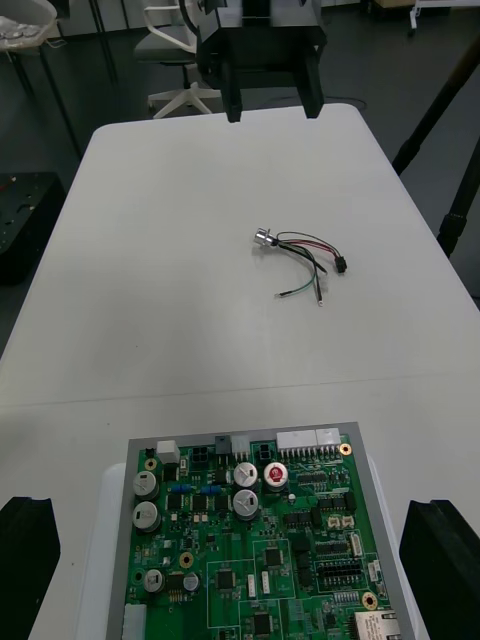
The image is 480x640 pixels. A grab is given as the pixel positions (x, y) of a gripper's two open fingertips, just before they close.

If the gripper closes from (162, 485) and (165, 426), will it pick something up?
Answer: Yes

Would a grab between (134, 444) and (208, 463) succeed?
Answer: Yes

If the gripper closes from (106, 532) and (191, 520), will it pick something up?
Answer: Yes

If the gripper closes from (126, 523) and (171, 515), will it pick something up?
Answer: Yes

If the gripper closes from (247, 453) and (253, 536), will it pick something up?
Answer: Yes

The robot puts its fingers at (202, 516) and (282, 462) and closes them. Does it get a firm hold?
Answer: No

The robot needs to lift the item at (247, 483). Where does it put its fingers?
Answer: [[240, 532], [247, 456]]

